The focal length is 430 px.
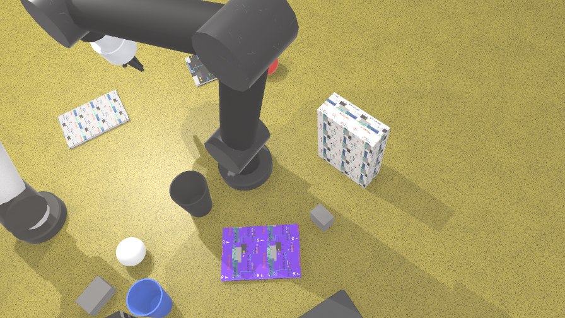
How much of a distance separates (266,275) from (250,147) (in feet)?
0.971

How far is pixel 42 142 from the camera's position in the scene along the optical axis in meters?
1.233

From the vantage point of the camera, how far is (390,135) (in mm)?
1149

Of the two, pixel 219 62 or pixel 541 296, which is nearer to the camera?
pixel 219 62

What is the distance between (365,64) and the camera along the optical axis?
126.9 cm

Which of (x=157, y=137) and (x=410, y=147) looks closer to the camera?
(x=410, y=147)

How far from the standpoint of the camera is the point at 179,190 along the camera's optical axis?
1.045 metres

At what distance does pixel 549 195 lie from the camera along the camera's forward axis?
3.396 ft

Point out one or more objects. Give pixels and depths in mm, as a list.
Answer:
- book (260, 253): 1015 mm
- ball (130, 251): 990 mm
- block (96, 296): 977 mm
- box (350, 139): 943 mm

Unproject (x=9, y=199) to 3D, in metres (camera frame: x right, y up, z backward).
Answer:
(-0.604, -0.089, -0.954)

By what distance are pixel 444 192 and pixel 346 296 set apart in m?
0.356

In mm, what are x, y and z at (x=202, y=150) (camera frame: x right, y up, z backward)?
(-218, 23, -1176)

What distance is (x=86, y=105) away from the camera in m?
1.271

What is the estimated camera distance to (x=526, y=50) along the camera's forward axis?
4.083 ft

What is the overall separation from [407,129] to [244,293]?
0.596 metres

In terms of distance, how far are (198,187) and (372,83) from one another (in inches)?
22.50

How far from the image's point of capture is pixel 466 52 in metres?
1.258

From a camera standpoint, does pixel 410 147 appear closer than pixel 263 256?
No
